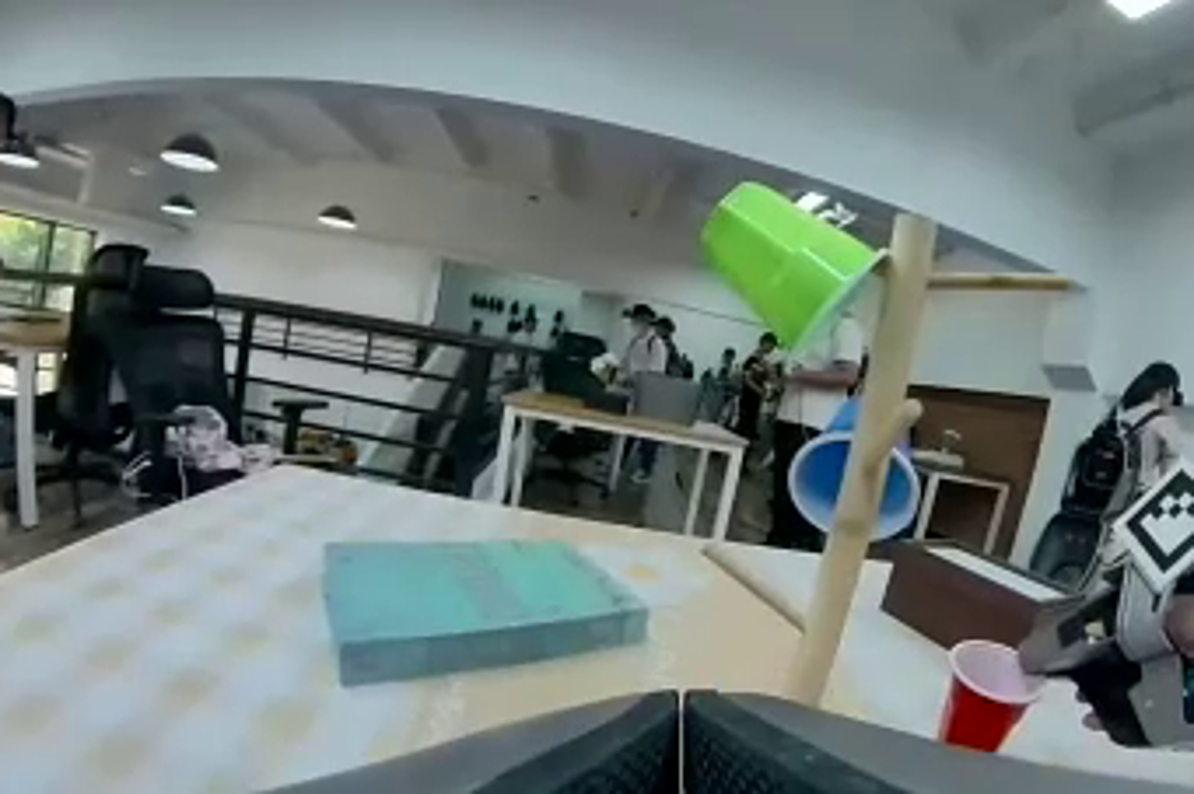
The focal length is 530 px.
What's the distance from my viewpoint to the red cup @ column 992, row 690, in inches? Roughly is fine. Approximately 14 in
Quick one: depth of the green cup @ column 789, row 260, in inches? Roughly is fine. Approximately 9 in
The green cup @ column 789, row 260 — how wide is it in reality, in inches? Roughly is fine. Approximately 2 in
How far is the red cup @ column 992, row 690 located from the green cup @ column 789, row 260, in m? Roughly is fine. Approximately 0.36 m
